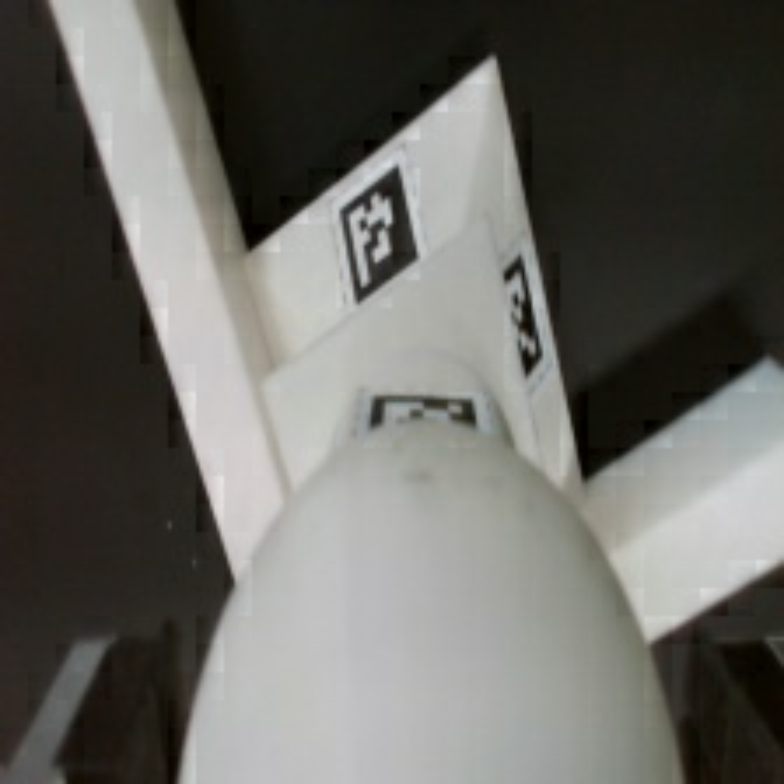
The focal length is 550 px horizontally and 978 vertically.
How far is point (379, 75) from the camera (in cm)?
17.5
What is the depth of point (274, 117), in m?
0.178
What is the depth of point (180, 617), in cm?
20.8
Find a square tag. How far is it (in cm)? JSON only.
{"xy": [379, 236], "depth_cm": 16.7}
